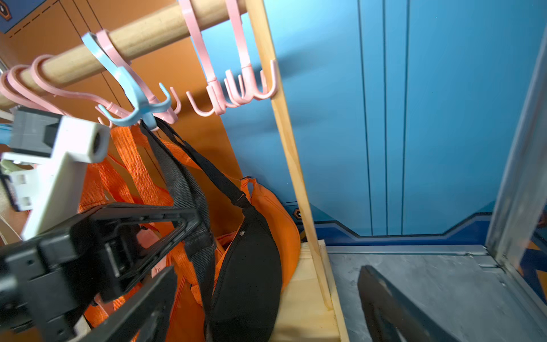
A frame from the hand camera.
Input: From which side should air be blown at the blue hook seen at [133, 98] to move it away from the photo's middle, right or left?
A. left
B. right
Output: B. right
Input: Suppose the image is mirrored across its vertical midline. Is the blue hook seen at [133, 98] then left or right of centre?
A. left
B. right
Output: B. right
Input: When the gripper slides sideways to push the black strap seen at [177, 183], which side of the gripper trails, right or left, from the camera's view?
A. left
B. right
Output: B. right
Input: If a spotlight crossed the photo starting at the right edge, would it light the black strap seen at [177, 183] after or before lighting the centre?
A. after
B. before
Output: A. after
